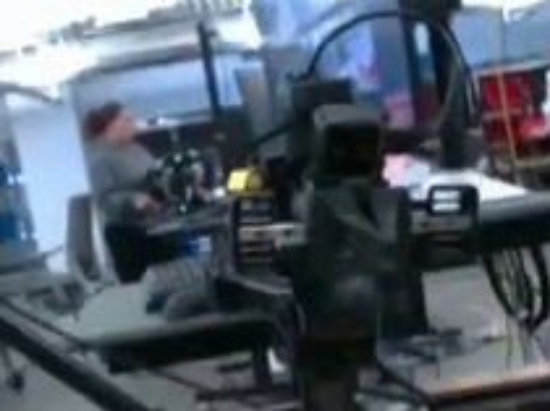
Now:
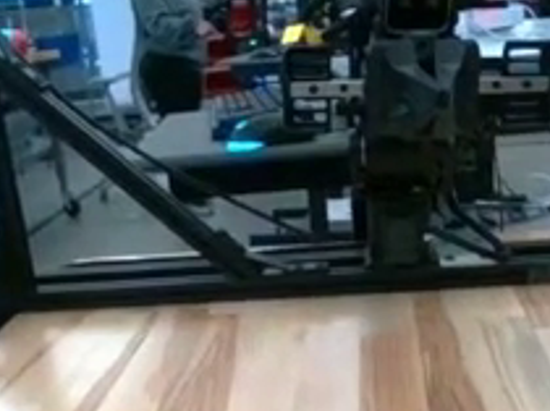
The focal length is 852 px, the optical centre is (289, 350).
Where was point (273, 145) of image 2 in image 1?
[201, 314]
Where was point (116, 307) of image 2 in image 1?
out of view
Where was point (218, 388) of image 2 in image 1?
out of view
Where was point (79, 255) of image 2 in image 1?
out of view
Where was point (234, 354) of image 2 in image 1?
out of view
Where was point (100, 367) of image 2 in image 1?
out of view
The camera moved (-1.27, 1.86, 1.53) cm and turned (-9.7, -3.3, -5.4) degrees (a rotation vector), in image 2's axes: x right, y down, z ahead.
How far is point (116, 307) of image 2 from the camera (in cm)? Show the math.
Match in image 1: out of view, so can't triangulate
Depth by eye ≈ 79.2 cm
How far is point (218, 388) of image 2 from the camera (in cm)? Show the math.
Match in image 1: out of view, so can't triangulate
Depth by eye ≈ 59.7 cm
